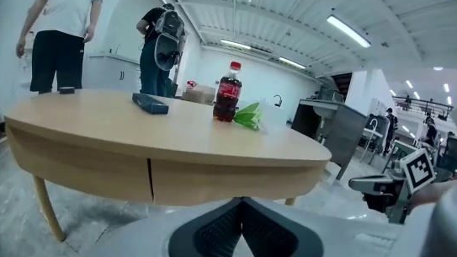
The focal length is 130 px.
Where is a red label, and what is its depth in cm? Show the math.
Position in the image: (227, 90)
Endpoints: (219, 88), (239, 92)
Size in pixels = √((239 − 219)² + (92 − 88)²) = 20 px
Actual size ≈ 5.2 cm
Depth = focal length × actual size / size in pixels = 130 × 5.2 / 20 = 33.8 cm
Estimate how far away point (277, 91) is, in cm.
549.3
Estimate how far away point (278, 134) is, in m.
0.38
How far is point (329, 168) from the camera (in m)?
1.51
